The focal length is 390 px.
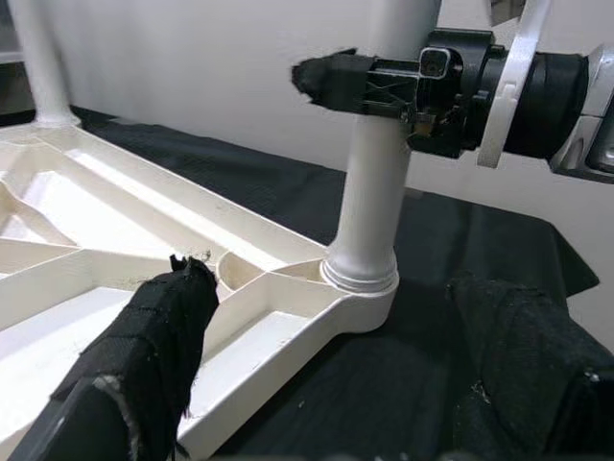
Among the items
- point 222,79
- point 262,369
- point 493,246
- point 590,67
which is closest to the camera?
point 590,67

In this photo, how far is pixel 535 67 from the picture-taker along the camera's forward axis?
17.2 cm

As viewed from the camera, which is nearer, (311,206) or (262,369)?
(262,369)

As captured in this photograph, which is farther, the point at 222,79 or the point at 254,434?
the point at 222,79

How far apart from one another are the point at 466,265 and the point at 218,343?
10.19 inches

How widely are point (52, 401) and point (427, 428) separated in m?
0.222

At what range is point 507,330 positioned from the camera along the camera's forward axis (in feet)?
0.256

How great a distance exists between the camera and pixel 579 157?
17.4 centimetres

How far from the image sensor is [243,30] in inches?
22.57

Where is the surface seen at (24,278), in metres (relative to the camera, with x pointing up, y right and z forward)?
(-0.032, -0.187, 0.256)

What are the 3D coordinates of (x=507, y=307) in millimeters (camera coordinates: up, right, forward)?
(-16, 41, 80)

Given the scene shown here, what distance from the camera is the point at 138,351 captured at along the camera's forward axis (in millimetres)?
64

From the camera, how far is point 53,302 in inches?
10.84

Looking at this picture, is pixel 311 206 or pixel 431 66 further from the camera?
pixel 311 206

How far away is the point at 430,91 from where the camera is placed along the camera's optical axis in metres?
0.185

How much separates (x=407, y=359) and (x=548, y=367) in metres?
0.218

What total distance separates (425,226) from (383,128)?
249mm

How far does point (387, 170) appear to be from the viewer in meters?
0.250

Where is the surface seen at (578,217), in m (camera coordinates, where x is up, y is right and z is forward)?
(0.014, 0.331, 0.474)

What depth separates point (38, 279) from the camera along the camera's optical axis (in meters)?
0.264

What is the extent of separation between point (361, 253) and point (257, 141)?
1.312ft

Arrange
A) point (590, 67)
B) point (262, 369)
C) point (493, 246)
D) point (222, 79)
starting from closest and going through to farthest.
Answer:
point (590, 67), point (262, 369), point (493, 246), point (222, 79)

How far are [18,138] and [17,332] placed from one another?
0.334 meters
